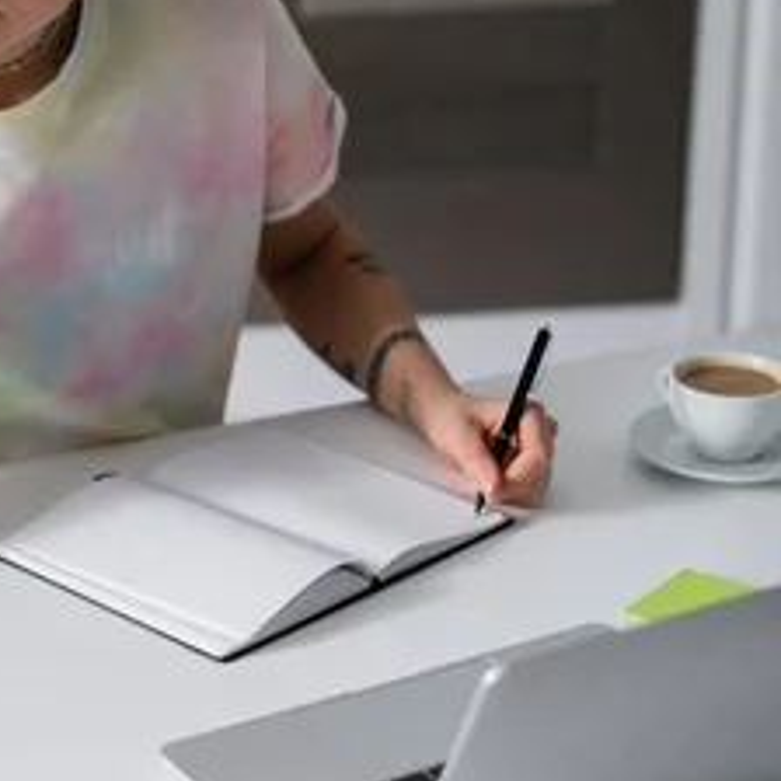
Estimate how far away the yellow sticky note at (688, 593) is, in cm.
152.9
